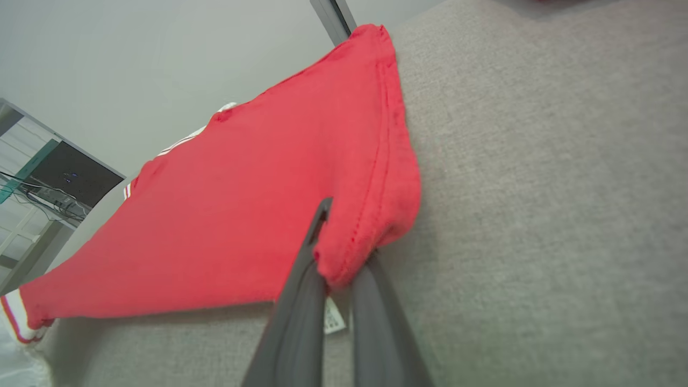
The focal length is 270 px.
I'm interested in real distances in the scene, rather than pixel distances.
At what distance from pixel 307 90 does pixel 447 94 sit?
14.0 cm

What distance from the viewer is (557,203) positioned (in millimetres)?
105

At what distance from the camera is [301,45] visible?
2.010 feet

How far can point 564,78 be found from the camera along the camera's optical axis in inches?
5.44

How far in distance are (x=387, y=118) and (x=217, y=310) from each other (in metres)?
0.16

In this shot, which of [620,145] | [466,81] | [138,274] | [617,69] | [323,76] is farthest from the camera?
[323,76]

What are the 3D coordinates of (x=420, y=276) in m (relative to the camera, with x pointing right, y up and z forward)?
(0.034, -0.038, 0.115)

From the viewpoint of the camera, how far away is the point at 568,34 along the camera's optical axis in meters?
0.16

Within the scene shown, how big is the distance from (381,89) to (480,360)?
0.568 feet

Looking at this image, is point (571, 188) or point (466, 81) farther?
point (466, 81)

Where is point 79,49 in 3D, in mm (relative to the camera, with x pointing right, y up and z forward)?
(-678, 363, 641)

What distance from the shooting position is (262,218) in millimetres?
178

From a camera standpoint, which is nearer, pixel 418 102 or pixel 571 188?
pixel 571 188

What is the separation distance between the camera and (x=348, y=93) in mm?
210

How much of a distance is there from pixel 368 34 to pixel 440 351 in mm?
292

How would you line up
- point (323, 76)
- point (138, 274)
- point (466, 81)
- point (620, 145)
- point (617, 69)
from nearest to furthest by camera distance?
1. point (620, 145)
2. point (617, 69)
3. point (466, 81)
4. point (138, 274)
5. point (323, 76)

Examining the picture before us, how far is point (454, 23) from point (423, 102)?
0.11 meters

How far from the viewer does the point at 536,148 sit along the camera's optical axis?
12.3 cm

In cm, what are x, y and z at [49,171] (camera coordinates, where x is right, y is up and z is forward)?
(-186.1, 12.0, 158.1)

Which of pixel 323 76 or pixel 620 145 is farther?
pixel 323 76

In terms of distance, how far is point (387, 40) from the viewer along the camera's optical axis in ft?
0.83

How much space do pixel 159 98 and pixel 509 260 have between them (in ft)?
3.03

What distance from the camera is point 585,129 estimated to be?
116 mm
